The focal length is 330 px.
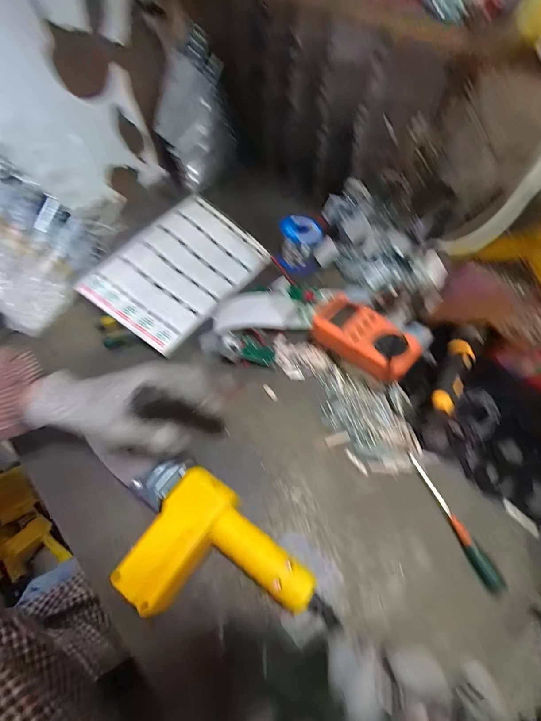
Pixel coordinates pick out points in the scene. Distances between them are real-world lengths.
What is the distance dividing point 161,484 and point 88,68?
0.702 meters

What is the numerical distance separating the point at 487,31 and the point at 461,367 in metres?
0.305

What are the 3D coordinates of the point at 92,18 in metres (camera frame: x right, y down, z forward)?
(-0.273, -0.526, 0.508)

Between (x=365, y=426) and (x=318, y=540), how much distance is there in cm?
14.0

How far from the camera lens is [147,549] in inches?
11.47

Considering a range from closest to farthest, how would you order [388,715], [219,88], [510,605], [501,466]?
[388,715] < [510,605] < [501,466] < [219,88]

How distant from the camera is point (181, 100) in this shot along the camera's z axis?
22.54 inches

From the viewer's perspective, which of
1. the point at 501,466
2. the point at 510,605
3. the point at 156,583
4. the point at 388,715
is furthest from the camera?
the point at 501,466

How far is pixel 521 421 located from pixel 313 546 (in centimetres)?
30.1

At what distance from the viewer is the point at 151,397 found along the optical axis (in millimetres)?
313

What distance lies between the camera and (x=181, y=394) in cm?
32.7

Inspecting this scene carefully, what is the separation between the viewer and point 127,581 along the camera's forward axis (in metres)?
0.279

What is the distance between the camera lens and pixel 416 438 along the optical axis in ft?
1.293

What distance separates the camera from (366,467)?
0.382 metres

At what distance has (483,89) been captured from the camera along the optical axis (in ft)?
1.531

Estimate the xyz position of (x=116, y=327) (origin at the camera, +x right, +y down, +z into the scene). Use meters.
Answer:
(-0.212, -0.046, 0.455)

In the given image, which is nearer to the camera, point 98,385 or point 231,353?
point 98,385

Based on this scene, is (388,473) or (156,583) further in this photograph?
(388,473)

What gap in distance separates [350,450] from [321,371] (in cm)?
10.9

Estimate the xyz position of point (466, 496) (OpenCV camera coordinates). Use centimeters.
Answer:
(21.5, 15.0, 36.3)

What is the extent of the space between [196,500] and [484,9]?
49.1cm

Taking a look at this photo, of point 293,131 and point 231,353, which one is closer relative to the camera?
point 231,353

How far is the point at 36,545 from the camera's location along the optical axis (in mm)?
897
